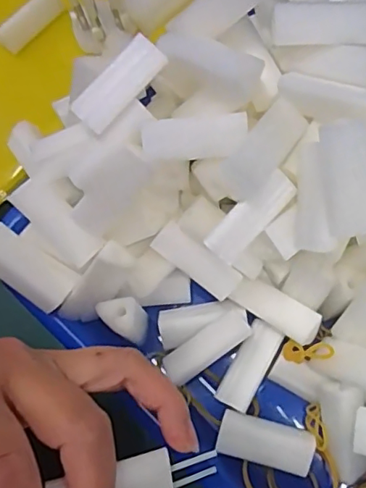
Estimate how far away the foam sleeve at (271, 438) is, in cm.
25.3
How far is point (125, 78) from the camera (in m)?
0.23
